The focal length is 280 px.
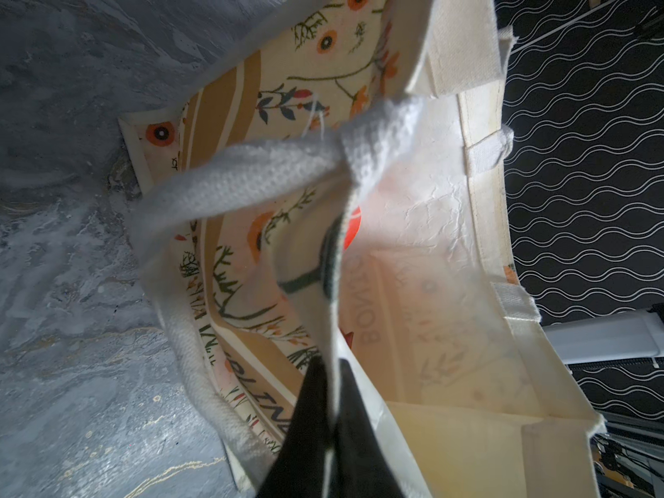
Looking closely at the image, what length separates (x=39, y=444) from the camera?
8.16 inches

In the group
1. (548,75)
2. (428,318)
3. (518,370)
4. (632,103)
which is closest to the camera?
(518,370)

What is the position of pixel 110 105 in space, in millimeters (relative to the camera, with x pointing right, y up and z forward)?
(-216, 131, 267)

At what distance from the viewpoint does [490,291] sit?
11.45 inches

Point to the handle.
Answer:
(247, 172)

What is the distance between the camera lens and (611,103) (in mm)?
559

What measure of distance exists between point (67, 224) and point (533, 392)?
0.399 m

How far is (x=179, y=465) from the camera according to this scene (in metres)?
0.258

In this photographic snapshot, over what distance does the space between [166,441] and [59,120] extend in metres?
0.279

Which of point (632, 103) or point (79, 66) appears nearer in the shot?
point (79, 66)

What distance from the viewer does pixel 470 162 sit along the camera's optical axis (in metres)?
0.245

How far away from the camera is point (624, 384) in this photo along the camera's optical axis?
0.638 m

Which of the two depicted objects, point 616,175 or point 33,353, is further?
point 616,175

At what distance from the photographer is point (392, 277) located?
34.1cm

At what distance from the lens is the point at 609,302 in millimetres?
610

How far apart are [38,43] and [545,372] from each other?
1.661 ft

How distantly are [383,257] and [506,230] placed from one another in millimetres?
138

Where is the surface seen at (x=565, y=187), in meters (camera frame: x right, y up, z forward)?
(0.544, 0.135, 0.632)
